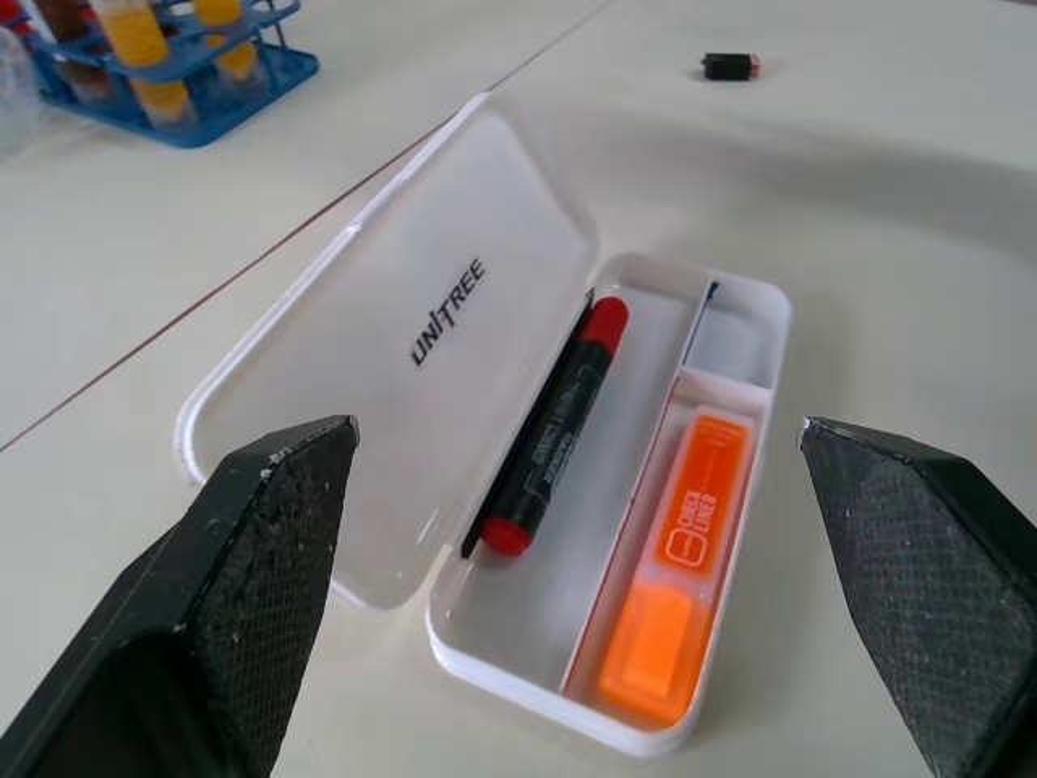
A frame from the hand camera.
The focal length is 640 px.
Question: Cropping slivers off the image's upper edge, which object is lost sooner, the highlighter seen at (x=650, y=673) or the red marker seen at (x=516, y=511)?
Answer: The red marker

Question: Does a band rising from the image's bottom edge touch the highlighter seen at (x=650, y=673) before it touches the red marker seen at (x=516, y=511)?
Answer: Yes

